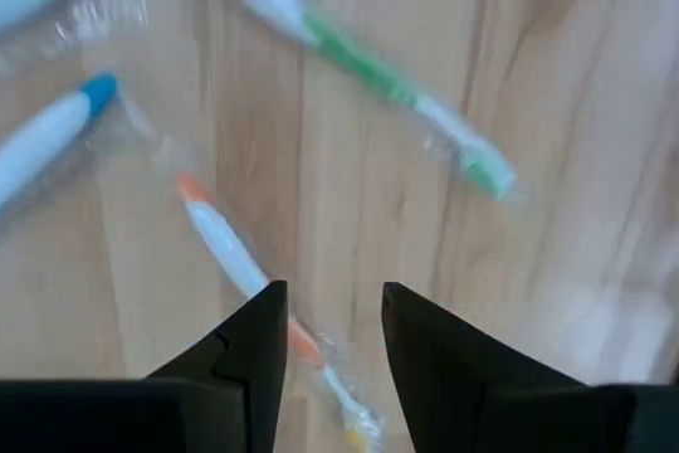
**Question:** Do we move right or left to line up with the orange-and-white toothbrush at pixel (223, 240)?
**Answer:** Left for the orange-and-white toothbrush at pixel (223, 240).

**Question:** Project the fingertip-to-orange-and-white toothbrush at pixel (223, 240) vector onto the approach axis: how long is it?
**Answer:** Approximately 65mm.

